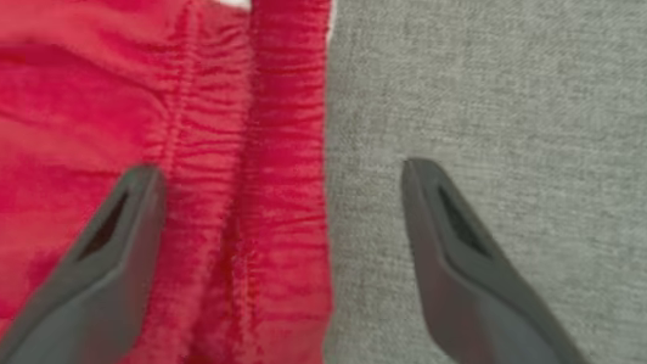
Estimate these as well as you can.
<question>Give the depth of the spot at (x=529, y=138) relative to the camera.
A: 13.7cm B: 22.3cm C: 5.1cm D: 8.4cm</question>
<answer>A</answer>
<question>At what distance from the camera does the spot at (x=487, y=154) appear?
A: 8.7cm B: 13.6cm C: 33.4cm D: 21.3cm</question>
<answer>B</answer>
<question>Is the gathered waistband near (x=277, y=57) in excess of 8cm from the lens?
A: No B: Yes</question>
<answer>B</answer>
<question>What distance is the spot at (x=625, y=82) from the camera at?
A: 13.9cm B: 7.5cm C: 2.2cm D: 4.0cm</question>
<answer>A</answer>
